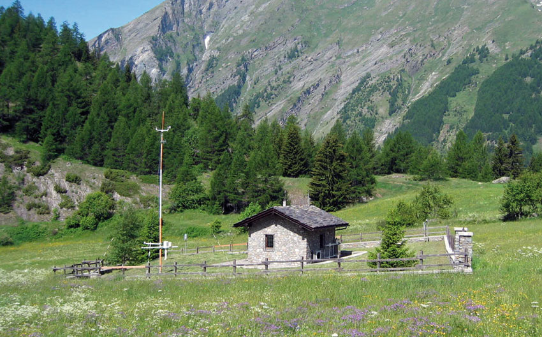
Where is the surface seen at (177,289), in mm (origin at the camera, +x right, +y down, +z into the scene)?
(-4929, 6376, 23547)

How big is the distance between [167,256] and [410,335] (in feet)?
132

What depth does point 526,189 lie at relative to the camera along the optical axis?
53.4 metres

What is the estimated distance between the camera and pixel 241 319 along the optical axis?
15805mm

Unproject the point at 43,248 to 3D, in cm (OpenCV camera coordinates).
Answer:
(-3220, 1134, 6322)

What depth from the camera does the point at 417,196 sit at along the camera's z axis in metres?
61.7

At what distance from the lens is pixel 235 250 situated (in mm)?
53656

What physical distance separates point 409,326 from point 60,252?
54.4 m

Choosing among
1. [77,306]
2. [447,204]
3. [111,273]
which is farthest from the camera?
[447,204]

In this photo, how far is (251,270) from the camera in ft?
105

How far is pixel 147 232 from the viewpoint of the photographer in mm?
47594

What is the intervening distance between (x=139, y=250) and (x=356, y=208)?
44748mm

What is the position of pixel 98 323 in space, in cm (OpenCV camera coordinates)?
(-611, 550, 1581)

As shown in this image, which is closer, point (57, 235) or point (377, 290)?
point (377, 290)

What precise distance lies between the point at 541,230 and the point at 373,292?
29.9m

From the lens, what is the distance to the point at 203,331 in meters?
14.3

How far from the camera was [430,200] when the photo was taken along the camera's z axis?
193 feet

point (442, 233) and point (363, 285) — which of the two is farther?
point (442, 233)

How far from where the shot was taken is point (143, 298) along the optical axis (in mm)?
21156

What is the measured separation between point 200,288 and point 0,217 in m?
64.3

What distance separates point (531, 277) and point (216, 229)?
53564mm

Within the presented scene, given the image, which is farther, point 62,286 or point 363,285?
point 62,286

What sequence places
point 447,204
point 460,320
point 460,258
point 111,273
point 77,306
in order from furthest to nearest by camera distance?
point 447,204 > point 111,273 > point 460,258 > point 77,306 > point 460,320
